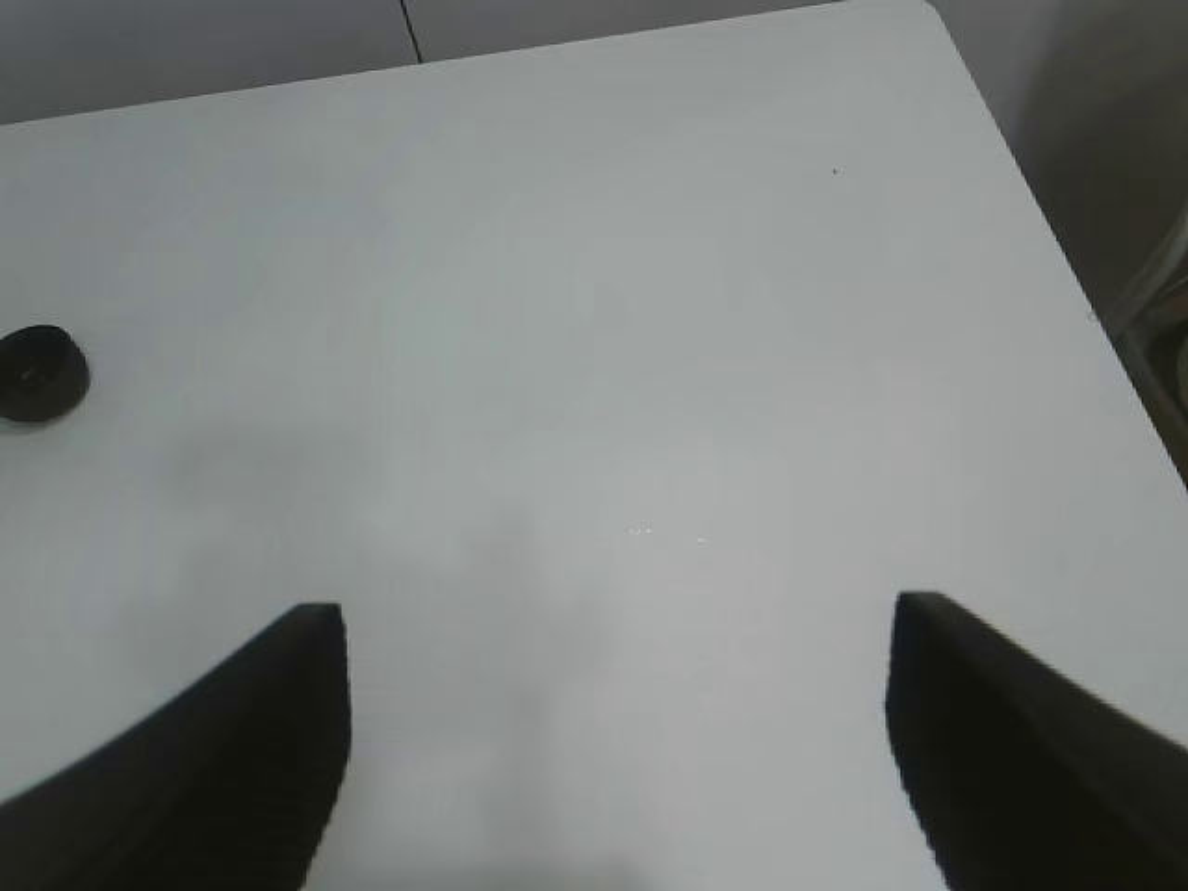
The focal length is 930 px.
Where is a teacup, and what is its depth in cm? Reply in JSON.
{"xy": [38, 372], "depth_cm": 44.1}
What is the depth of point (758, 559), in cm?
37.8
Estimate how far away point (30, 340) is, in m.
0.453
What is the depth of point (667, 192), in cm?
50.6
